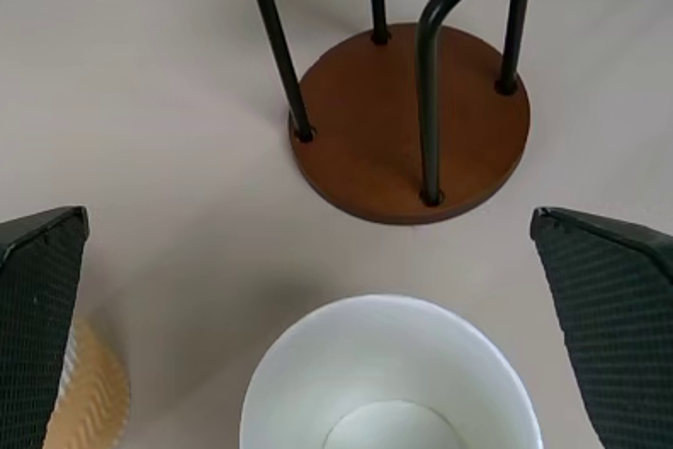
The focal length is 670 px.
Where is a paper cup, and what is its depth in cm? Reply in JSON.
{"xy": [395, 448], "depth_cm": 24.2}
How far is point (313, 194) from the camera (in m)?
0.298
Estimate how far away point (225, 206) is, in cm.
30.6
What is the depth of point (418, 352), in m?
0.201
